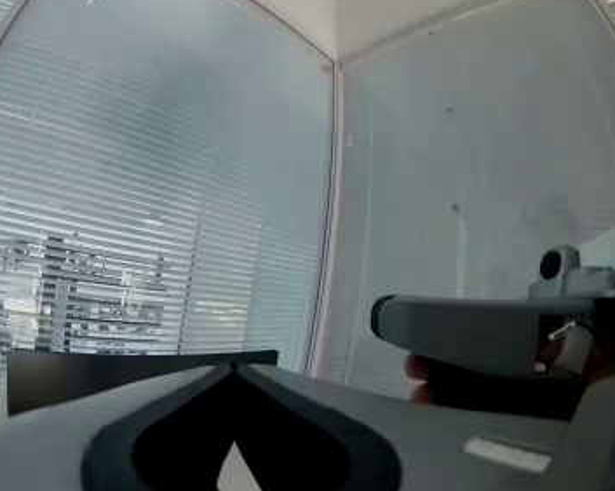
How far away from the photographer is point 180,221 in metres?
0.620

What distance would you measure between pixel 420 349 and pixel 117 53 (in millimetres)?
828

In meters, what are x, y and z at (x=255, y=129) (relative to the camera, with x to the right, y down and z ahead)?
(-0.158, -0.382, 0.806)

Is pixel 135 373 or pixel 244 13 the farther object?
pixel 244 13

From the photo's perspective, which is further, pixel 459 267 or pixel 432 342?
pixel 459 267

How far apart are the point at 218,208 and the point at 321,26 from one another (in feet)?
3.675

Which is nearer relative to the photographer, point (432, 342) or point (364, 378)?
point (432, 342)

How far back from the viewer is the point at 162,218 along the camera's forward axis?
584 millimetres

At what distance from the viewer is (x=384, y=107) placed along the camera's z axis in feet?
3.351

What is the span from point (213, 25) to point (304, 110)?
46.2cm

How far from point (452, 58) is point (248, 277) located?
1.090 meters

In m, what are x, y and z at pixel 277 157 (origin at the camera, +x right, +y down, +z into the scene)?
(-0.094, -0.304, 0.879)

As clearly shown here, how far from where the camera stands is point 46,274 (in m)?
0.376

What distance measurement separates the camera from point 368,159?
3.414ft

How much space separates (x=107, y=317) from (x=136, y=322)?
75 millimetres

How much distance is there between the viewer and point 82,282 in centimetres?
43.7

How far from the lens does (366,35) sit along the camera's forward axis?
1094mm

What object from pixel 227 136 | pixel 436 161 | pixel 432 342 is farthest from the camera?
pixel 436 161

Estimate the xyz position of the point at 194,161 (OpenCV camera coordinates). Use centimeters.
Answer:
(-29.9, -23.4, 64.5)

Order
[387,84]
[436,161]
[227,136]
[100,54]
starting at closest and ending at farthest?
[100,54], [227,136], [436,161], [387,84]

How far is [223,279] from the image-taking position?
2.376 ft

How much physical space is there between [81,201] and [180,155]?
28.2cm

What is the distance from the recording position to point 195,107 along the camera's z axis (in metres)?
0.643
